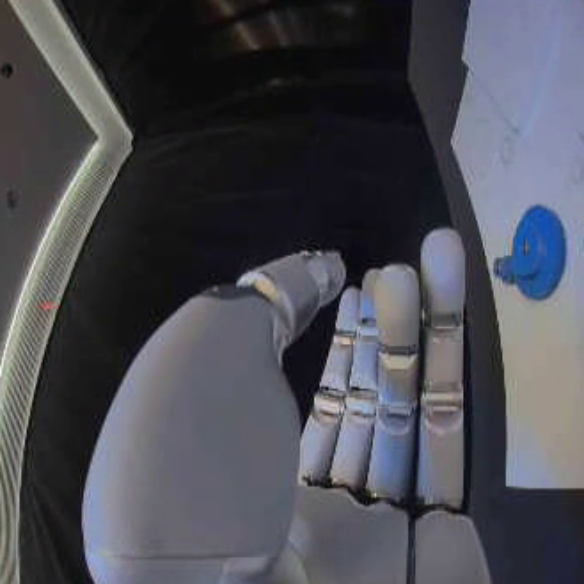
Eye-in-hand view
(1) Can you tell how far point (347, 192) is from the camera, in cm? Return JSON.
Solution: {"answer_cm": 65.1}
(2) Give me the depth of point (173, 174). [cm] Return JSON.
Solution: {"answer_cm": 98.7}
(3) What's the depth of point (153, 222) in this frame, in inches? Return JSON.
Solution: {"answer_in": 35.7}
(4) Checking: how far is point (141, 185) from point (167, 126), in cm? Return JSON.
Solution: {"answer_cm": 37.1}
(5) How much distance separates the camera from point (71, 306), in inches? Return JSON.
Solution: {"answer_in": 38.4}
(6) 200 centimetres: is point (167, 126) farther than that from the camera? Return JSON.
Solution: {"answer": false}
